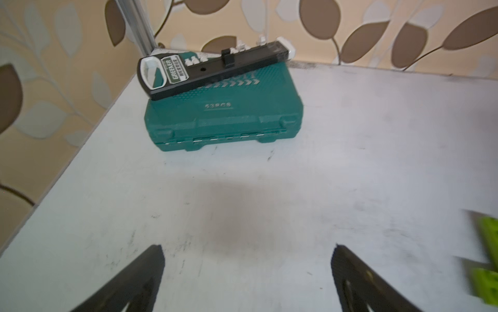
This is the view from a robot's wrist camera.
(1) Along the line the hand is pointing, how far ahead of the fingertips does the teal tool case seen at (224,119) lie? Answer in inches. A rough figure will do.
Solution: 8 inches.
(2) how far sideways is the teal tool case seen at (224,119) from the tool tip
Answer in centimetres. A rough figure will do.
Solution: Left 4 centimetres.
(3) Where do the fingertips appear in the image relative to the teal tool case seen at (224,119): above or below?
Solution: Below.
